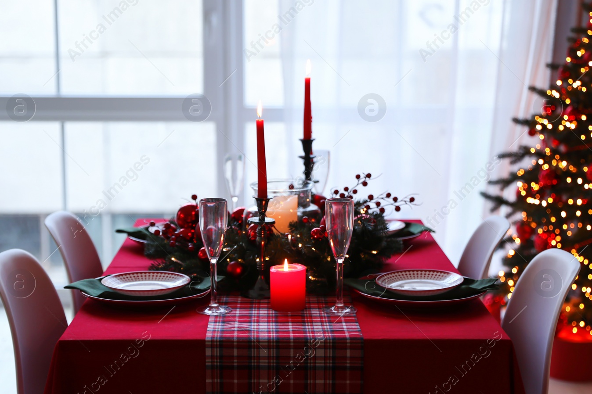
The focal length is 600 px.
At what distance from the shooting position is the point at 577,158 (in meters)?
2.36

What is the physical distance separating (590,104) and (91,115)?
2.25 m

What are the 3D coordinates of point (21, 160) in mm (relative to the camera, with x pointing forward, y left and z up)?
(3049, 1414, 189)

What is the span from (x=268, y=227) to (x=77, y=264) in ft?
2.77

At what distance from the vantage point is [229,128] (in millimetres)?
2988

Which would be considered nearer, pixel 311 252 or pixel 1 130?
pixel 311 252

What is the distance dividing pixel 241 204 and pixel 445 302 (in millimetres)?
1756

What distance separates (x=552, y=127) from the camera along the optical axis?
242 centimetres

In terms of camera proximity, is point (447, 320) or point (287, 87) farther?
point (287, 87)

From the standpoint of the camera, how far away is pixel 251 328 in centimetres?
114

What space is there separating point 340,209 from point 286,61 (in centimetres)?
177

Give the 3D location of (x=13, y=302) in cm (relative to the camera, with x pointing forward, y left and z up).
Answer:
(131, 62, -23)

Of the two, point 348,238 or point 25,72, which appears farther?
point 25,72

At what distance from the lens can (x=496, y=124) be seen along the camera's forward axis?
2913 millimetres

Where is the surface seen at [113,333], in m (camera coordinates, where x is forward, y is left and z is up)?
(1.11, 0.34, -0.26)

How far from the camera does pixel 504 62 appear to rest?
113 inches

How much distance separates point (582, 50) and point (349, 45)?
1.01 m

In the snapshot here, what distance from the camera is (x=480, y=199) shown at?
300 centimetres

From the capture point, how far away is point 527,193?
2492 millimetres

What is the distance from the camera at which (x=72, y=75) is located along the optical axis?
2949mm

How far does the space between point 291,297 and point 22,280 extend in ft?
2.18
